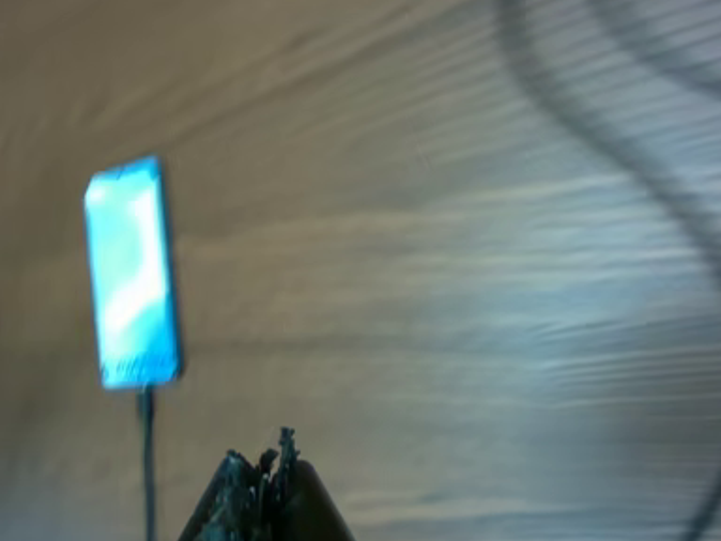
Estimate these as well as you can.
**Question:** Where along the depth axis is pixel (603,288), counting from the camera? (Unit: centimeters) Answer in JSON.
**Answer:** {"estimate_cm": 31.9}

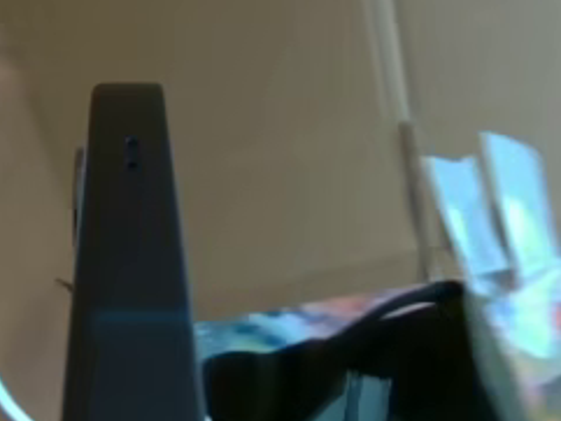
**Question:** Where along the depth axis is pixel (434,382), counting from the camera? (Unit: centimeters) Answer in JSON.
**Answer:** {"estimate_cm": 24.5}

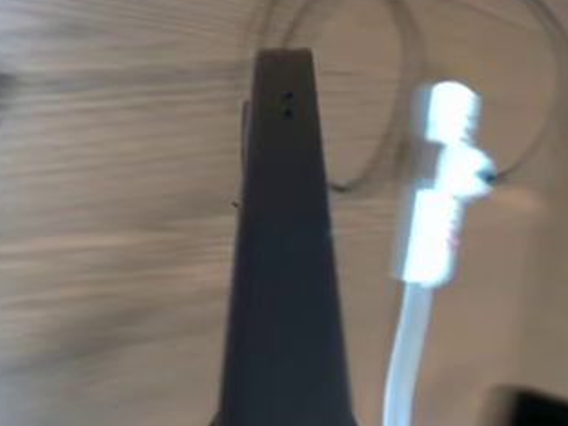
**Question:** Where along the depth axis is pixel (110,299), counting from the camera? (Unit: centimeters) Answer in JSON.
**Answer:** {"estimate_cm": 38.6}

